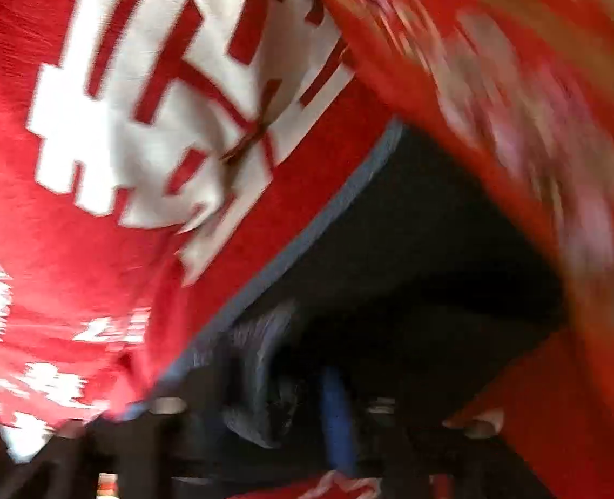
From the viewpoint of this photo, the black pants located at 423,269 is 183 mm away.
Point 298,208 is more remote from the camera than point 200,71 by 74 mm.
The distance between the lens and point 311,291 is 227 mm.
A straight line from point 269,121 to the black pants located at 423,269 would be 186 mm long.
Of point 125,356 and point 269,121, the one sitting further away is point 125,356.
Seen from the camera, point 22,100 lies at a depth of 181 mm.
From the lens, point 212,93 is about 227 mm away.
